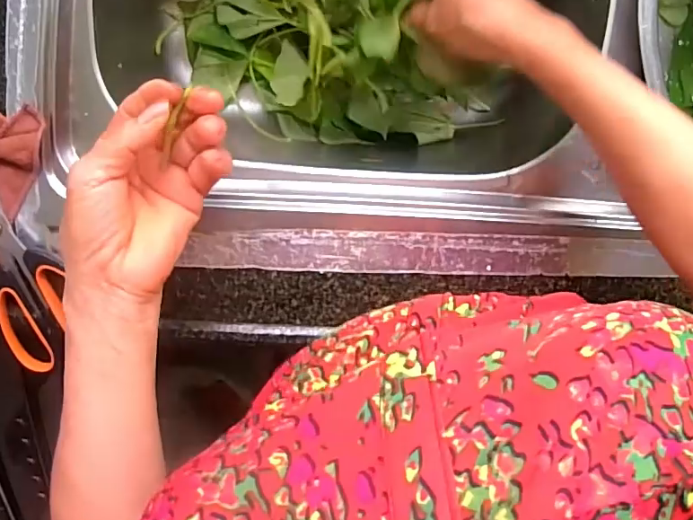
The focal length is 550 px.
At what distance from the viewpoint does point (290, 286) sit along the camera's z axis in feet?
1.193

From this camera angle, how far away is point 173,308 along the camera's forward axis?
0.361 metres

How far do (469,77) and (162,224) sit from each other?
0.234m

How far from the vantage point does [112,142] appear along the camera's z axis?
24.5 cm

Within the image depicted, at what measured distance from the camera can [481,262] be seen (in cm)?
36.5

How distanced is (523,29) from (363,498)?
0.265 metres

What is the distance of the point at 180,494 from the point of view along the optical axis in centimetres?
16.6

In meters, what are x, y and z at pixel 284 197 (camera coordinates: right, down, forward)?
(-0.040, -0.040, 0.353)

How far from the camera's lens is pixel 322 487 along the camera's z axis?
163mm

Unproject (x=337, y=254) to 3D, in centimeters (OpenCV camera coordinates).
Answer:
(-0.6, -0.3, 35.7)

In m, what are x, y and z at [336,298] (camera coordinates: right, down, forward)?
(-0.007, 0.026, 0.367)

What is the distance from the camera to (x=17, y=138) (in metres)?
0.306

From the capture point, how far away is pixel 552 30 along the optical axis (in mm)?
293

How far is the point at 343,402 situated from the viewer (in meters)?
0.194
